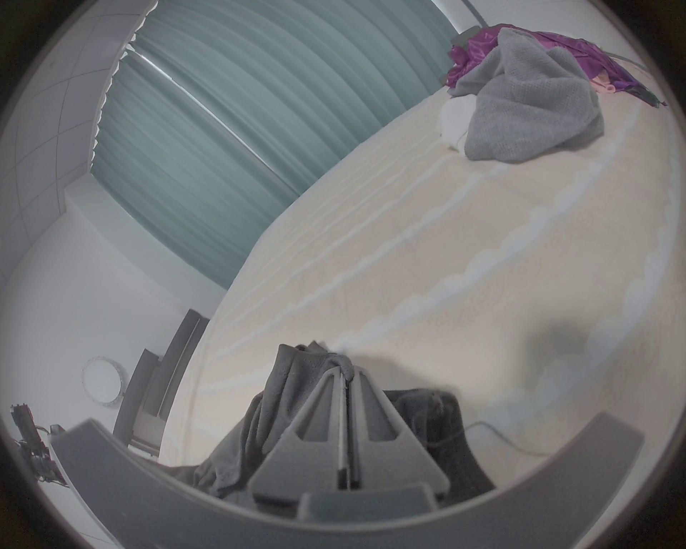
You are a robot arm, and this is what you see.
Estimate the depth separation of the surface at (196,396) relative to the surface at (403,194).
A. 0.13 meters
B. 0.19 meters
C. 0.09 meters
C.
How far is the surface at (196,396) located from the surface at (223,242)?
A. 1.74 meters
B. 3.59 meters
A.
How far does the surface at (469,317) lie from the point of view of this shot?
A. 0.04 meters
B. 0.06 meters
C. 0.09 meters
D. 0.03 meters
C.
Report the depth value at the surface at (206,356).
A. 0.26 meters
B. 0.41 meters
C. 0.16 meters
B.
